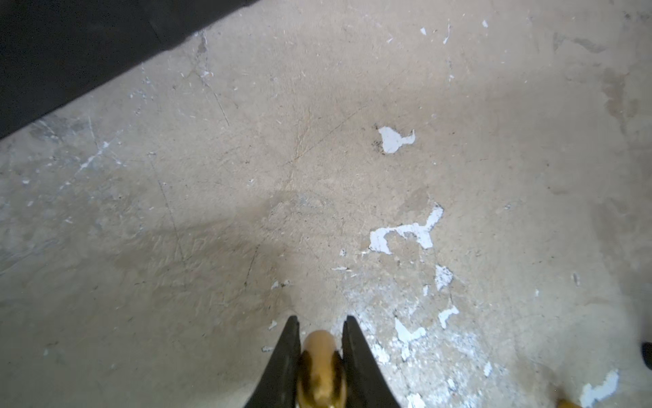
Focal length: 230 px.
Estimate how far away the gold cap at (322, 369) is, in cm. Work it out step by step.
Actual span ≈ 1.4 cm
Edges: (299, 369), (343, 369)
Span in the image = 343 - 299 = 44 px
Distance from the camera = focal length × actual span / span in the image = 230 × 1.4 / 44 = 7.3 cm
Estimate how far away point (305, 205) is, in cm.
15.3
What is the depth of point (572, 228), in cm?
18.3
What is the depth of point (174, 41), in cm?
16.0
